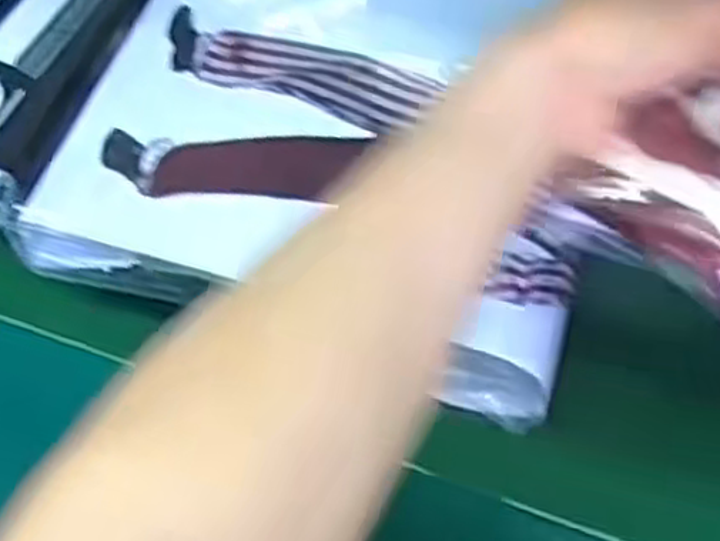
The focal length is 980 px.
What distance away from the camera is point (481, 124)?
32.5 centimetres

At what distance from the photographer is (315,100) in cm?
53.7

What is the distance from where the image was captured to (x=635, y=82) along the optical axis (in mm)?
371

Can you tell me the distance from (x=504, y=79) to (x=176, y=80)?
254 millimetres

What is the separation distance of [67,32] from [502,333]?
12.08 inches

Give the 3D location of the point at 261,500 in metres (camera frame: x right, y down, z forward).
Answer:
(-0.026, 0.060, 0.258)

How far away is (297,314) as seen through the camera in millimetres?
281

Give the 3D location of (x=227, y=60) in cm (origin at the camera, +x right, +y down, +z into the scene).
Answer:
(-7.5, -11.8, 54.9)

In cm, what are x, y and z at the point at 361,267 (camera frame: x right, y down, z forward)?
(0.0, -0.1, 29.4)

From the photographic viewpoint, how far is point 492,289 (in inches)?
18.69

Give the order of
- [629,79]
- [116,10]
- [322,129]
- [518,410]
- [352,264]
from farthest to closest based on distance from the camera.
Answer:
[116,10] → [322,129] → [518,410] → [629,79] → [352,264]

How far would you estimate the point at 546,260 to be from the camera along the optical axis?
1.614ft

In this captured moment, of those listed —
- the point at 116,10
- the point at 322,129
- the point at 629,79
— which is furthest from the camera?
the point at 116,10

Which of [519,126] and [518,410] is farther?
[518,410]

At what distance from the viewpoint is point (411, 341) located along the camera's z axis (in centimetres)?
30.9

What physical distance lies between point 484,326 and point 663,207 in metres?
0.158

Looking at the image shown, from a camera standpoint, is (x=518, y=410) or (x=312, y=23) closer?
(x=518, y=410)

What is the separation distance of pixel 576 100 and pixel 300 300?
14.8 centimetres

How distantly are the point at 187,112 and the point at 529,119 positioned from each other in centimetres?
24.6

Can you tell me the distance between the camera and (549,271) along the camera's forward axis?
49.3 cm

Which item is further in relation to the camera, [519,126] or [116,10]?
[116,10]

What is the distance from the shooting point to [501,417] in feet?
1.557

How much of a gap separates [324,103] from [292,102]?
0.017 meters
